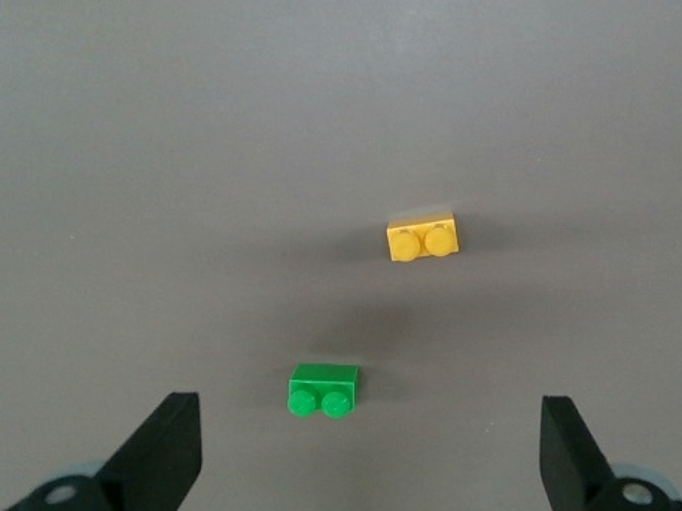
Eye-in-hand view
1. Robot, is the green two-stud brick under 7.6 inches from your finger tips? Answer yes or no.
No.
2. Compute the lateral displacement of the yellow block from the center of the fingertips.
Right by 1 inch.
3. How far past the fingertips, in the pointing direction, is the yellow block?
14 inches.
